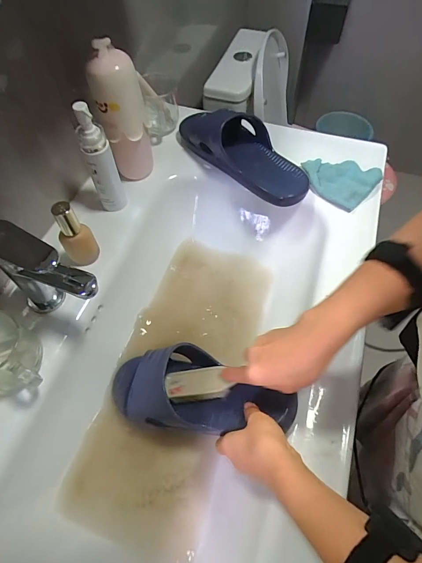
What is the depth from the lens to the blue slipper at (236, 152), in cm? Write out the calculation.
Edges: (185, 118), (305, 197)
Real size across the line of sight ≈ 25.9 cm
Size in the image = √((305 - 185)² + (197 - 118)²) = 144 px
Focal length ≈ 340 px
Depth = focal length × real size / size in the image = 340 × 25.9 / 144 = 61.2 cm
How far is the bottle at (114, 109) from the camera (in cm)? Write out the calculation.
Edges: (102, 37), (139, 180)
Real size across the line of sight ≈ 23.7 cm
Size in the image = √((139 - 102)² + (180 - 37)²) = 148 px
Depth = focal length × real size / size in the image = 340 × 23.7 / 148 = 54.4 cm
